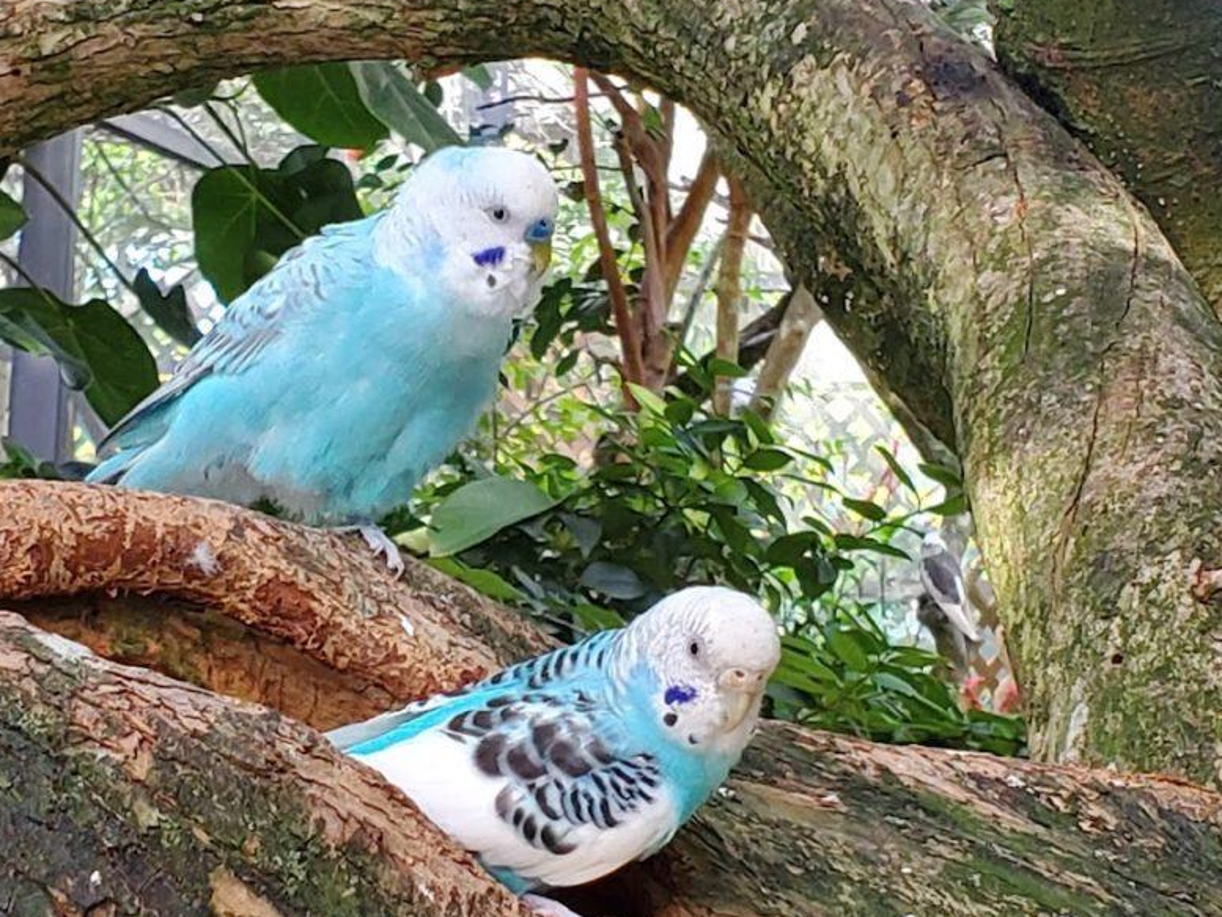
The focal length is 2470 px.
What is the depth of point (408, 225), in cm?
90.7
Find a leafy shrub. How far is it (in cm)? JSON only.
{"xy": [705, 535], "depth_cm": 111.5}
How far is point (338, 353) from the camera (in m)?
0.914
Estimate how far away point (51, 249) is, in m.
1.467
